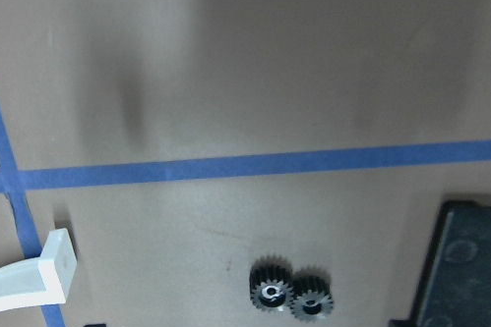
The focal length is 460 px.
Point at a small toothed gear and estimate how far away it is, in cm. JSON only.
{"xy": [312, 303], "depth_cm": 22.6}
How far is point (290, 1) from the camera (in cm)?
17.0
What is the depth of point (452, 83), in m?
0.183
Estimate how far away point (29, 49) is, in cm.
17.9
